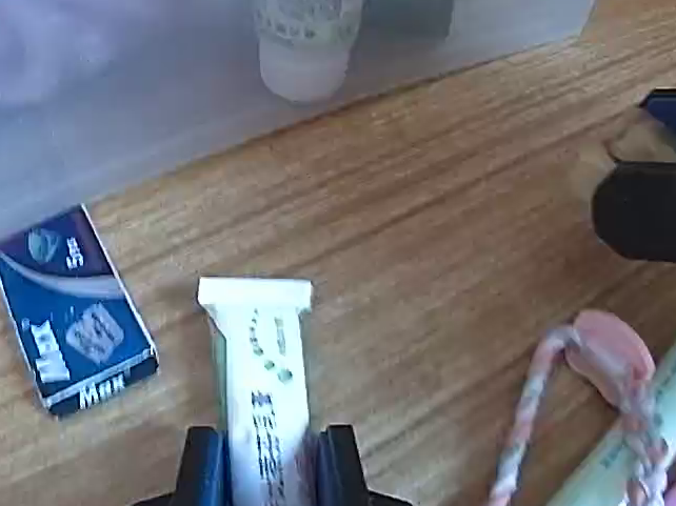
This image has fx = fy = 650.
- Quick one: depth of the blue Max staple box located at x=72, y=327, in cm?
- About 13.8 centimetres
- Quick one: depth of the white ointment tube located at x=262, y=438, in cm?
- About 12.0 centimetres
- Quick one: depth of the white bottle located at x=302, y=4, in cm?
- About 14.1 centimetres
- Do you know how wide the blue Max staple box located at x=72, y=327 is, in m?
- About 0.028 metres
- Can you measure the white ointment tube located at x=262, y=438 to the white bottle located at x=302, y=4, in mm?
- About 97 millimetres
